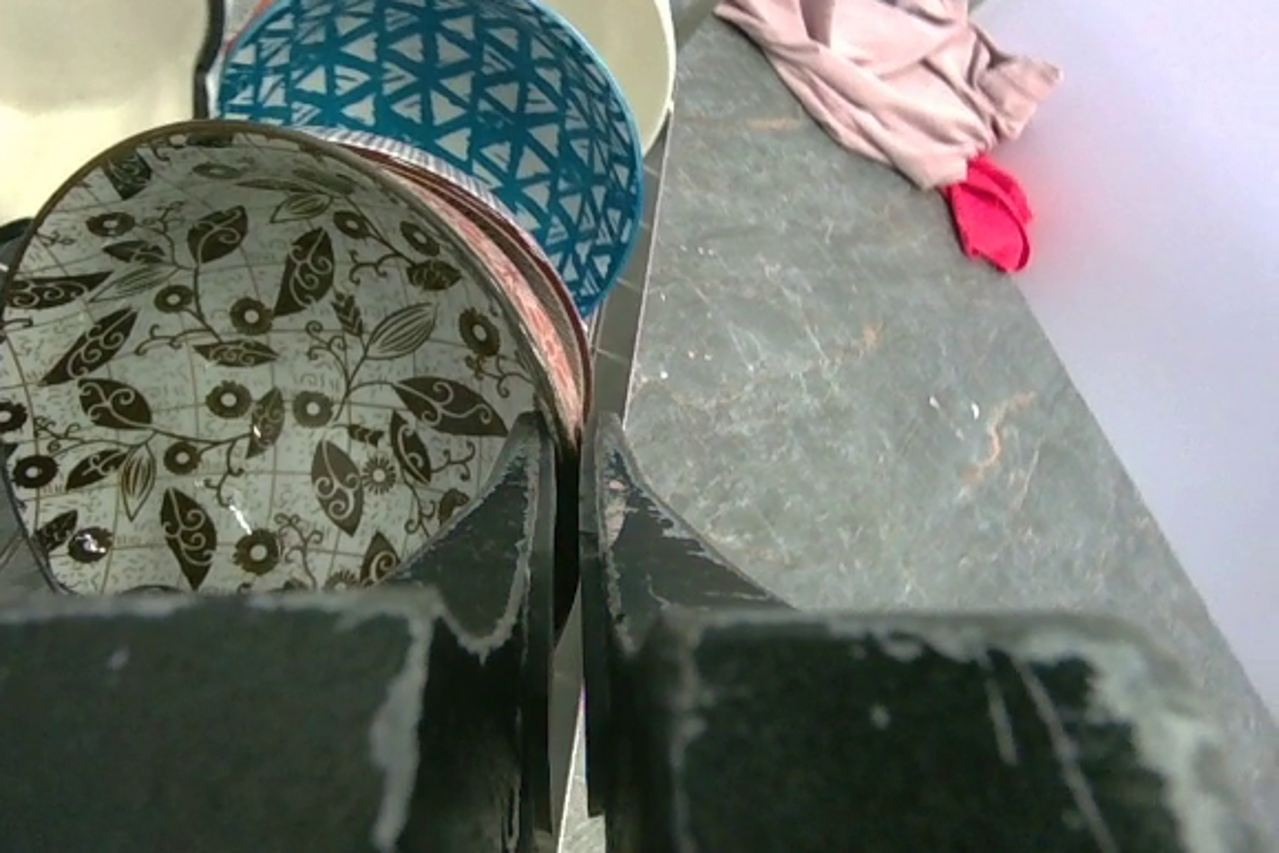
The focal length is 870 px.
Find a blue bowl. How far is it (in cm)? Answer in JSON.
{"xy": [506, 80], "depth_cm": 24.3}
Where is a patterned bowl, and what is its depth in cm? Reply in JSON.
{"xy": [266, 374], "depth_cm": 18.4}
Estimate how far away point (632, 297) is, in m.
0.407
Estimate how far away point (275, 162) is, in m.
0.145
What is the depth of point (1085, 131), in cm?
73.0
